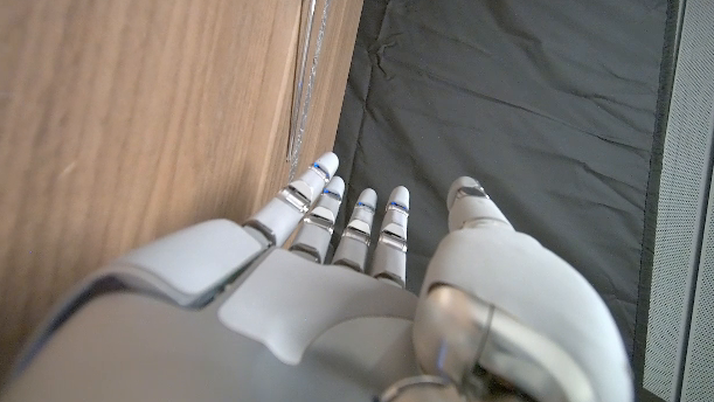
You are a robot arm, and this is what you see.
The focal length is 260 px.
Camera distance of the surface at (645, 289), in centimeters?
59.8 cm

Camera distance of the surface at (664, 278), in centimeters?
59.9 cm

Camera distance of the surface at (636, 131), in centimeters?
63.7 cm

